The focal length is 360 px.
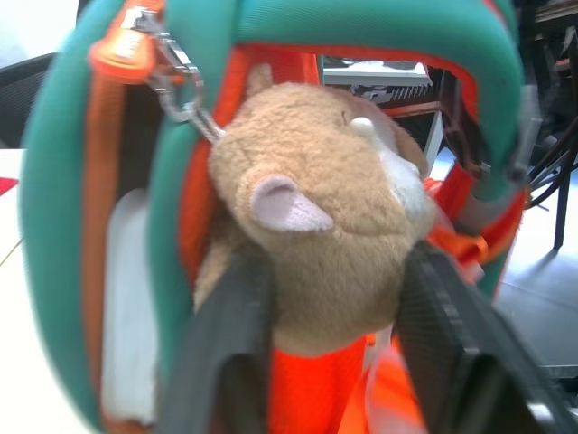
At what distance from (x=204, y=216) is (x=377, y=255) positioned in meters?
0.04

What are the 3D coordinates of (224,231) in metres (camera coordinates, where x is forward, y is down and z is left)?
(0.087, 0.003, 0.016)

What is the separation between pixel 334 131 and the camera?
8.9cm

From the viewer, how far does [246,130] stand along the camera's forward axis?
3.42 inches

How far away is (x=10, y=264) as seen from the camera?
0.34 meters

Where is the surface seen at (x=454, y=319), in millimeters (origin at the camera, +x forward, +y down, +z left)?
(66, 19, -31)

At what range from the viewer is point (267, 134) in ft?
0.29

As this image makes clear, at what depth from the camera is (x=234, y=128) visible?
0.09m

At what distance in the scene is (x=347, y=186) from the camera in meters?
0.08

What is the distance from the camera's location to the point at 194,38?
0.261ft

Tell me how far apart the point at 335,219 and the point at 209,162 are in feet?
0.10

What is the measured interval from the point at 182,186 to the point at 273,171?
0.069 ft

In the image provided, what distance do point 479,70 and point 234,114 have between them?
0.07 meters

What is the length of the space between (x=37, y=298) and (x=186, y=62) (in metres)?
0.08

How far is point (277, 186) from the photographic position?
0.08 meters

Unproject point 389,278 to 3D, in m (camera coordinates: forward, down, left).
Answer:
(0.086, 0.014, -0.024)

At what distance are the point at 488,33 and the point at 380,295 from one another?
2.78 inches

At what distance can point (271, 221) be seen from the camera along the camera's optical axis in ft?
0.26
